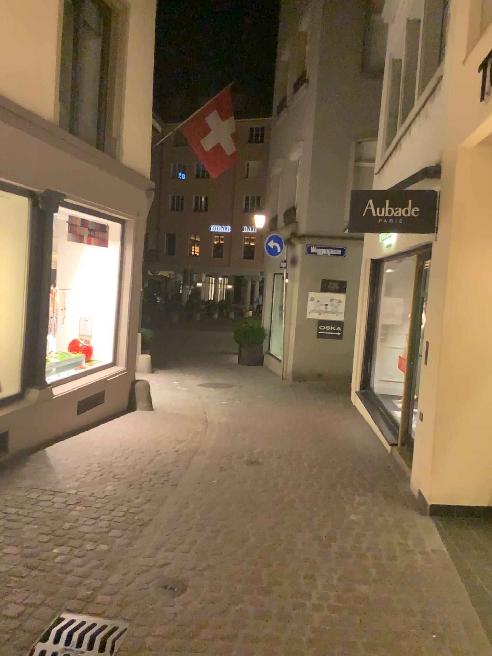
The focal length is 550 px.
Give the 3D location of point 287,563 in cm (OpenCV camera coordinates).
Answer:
(26, 149, 335)

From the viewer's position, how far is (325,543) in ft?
12.0

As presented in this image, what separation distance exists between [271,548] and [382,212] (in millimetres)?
2902

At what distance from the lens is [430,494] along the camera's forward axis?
172 inches

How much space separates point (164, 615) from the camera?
275 cm

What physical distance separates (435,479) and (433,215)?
216 cm

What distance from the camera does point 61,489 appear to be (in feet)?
14.1

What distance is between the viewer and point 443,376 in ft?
14.0

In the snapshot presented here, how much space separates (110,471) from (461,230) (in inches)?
140

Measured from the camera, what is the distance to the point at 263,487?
15.5 ft

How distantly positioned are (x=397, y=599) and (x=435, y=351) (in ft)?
6.42

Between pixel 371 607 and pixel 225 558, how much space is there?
921 mm

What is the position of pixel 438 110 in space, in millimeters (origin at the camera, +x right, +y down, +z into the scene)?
(1491, -1626, 4211)

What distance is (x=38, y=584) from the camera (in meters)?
2.94

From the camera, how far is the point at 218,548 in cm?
350

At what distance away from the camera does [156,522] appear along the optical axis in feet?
12.6

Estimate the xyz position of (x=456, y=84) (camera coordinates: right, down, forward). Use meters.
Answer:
(1.52, -1.70, 3.93)
